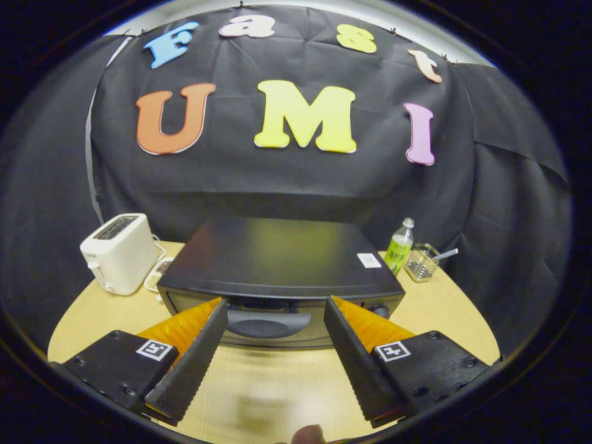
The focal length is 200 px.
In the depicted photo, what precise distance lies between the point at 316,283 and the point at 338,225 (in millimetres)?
190

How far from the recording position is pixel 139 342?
5.4 cm

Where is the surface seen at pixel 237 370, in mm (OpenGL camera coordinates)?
(-87, -273, -217)

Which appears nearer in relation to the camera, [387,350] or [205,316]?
[387,350]

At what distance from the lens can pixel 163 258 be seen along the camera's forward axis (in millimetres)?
471

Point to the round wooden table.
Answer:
(453,327)

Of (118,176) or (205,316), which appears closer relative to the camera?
(205,316)

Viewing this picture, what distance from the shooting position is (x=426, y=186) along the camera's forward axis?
0.728 metres

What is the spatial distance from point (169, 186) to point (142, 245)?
0.334 metres

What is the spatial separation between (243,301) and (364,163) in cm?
67.4

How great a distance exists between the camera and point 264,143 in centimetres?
62.8

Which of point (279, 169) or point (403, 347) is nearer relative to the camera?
point (403, 347)

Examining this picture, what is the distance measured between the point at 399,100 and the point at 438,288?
32.80 inches

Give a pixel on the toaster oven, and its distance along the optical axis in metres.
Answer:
(277, 271), 0.241 metres

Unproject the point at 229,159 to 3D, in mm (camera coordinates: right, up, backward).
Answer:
(-227, 250, -627)

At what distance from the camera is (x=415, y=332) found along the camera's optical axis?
0.304 m

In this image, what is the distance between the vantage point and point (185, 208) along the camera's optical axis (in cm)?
66.0

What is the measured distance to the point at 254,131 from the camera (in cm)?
60.9

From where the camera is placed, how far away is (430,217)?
78.0cm
